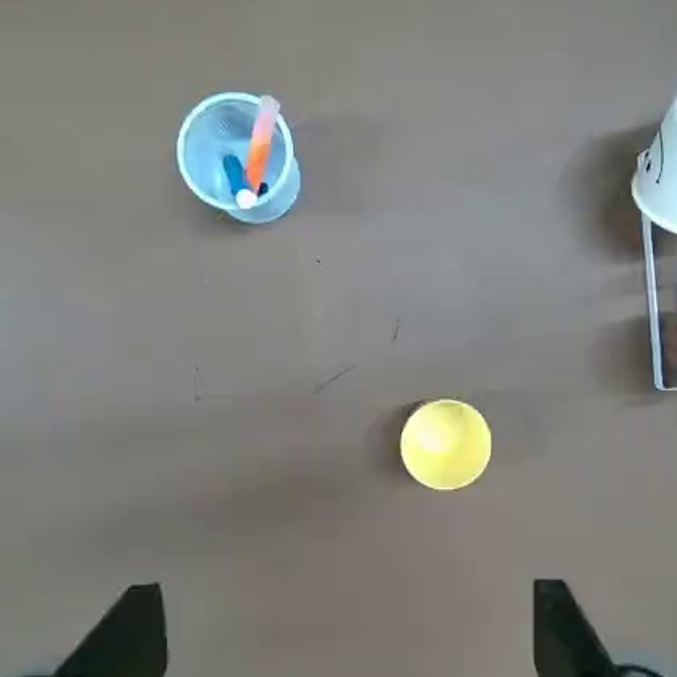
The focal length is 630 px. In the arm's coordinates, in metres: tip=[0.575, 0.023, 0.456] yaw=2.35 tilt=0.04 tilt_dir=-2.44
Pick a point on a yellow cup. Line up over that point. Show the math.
Yellow cup: at (447, 442)
Spot straight below the gripper: (380, 389)
Gap right in the picture ≈ 0.058 m
Gap up in the picture ≈ -0.041 m
Picture right, in the arm's axes = (cos(yaw), sin(yaw)) = (cos(2.35), sin(2.35)) = (-0.703, 0.711)
Picture up, in the arm's axes = (-sin(yaw), cos(yaw)) = (-0.711, -0.703)
Move = gap right · picture right + gap up · picture up = 0.058 · (-0.703, 0.711) + (-0.041) · (-0.711, -0.703) = (-0.012, 0.070) m
New position = tip + move = (0.575, 0.023) + (-0.012, 0.070) = (0.563, 0.093) m
Length of the move = √((-0.012)² + 0.070²) = 0.071 m
Lined up before moving (within 0.02 m)? 0.071 ≥ 0.02, so no
